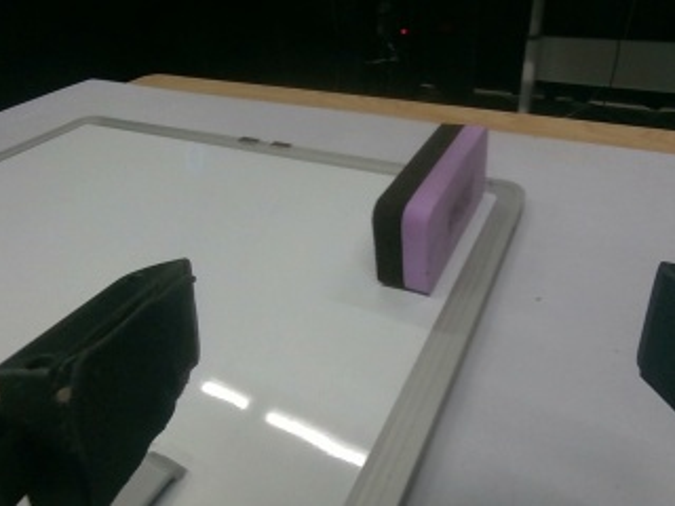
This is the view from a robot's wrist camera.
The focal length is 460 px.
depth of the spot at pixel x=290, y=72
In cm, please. Approx. 146.9 cm
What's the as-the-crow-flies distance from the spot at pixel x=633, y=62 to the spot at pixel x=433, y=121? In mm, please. Approx. 1373 mm
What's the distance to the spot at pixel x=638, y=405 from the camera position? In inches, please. Approx. 7.1 in
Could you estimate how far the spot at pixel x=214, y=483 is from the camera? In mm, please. Approx. 172 mm
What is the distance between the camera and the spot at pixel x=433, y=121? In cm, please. Approx. 47.0 cm
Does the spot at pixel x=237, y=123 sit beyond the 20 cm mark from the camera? Yes
